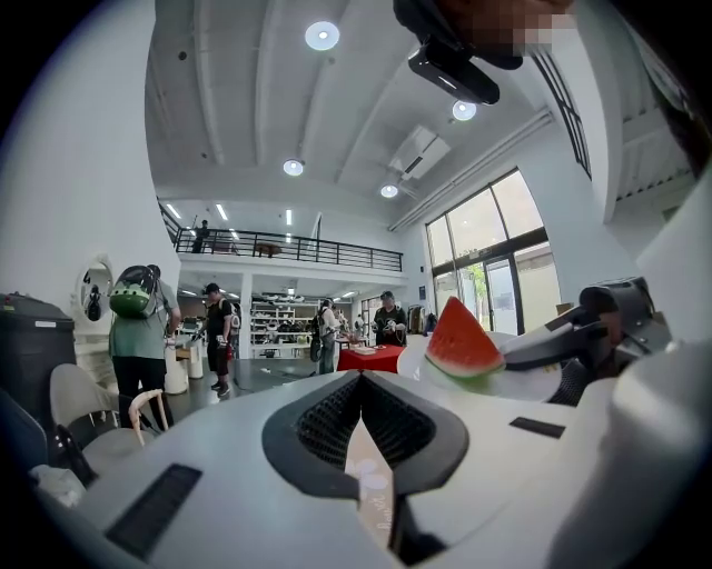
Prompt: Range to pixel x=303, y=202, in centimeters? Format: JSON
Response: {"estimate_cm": 515.4}

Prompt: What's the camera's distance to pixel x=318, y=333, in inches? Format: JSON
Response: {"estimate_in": 115.2}

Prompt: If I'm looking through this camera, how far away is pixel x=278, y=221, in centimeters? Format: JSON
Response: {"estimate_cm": 581.6}

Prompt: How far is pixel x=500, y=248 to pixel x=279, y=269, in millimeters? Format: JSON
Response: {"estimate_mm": 5727}

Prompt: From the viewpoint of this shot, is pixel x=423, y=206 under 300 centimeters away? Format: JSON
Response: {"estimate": false}

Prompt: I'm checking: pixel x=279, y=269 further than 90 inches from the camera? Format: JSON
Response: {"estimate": true}

